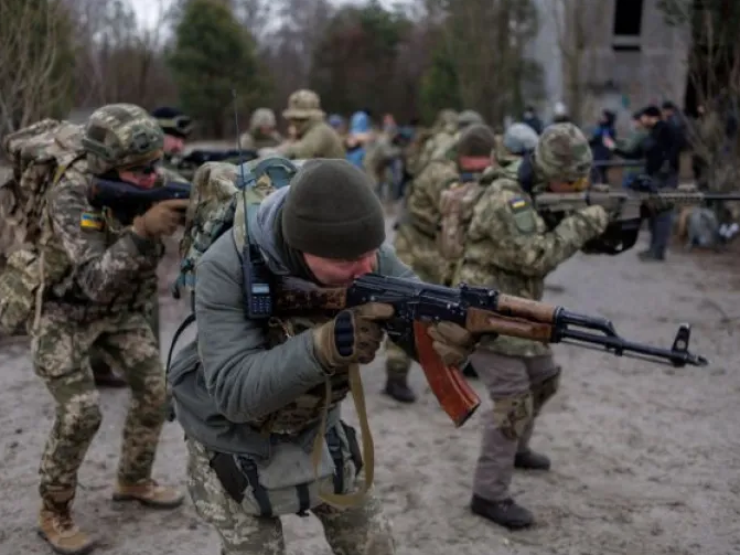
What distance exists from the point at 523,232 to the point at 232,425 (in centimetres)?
206

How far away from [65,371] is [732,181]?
34.7 ft

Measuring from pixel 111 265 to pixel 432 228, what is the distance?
136 inches

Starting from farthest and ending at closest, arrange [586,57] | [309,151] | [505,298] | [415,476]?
1. [586,57]
2. [309,151]
3. [415,476]
4. [505,298]

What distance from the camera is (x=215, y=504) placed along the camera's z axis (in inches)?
100

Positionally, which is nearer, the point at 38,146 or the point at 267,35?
the point at 38,146

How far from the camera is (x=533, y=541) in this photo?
13.1ft

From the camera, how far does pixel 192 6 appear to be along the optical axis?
2549 cm

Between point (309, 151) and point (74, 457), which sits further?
point (309, 151)

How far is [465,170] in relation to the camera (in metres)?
6.20

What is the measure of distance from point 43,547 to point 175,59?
23.6 meters

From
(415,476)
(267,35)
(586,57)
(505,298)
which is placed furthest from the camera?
(267,35)

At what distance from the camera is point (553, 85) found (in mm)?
24239

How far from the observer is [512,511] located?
4108mm

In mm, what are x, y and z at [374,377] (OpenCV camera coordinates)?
(34, 779, 6513)

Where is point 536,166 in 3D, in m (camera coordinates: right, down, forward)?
(0.85, -0.57, 4.27)

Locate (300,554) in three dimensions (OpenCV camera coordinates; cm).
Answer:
(-32, 127, 383)

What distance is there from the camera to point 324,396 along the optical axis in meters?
2.52

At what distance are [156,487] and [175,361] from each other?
185 centimetres

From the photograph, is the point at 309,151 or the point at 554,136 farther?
the point at 309,151

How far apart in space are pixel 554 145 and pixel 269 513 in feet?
8.18

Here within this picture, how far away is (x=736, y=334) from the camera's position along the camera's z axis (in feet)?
24.5

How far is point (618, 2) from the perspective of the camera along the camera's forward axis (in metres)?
22.8
